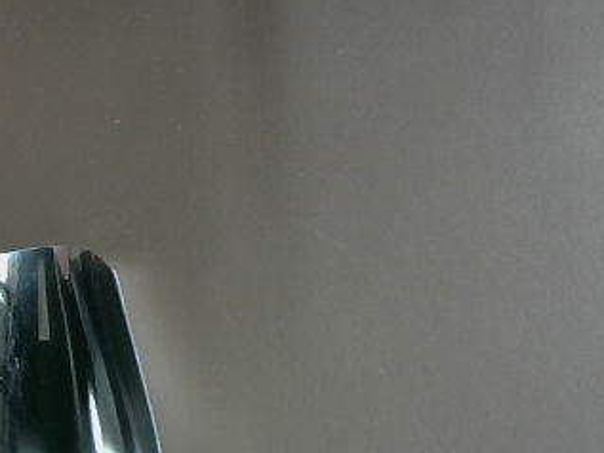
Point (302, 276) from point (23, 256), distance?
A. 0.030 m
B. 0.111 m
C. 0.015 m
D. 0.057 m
B

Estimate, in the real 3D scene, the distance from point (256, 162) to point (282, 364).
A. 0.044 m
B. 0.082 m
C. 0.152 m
B

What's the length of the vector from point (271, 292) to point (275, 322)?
0.012 m

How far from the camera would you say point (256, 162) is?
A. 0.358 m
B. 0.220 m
A

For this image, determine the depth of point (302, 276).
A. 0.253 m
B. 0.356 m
B

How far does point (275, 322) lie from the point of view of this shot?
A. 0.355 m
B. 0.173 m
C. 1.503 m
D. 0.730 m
A

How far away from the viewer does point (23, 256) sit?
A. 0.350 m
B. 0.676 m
A

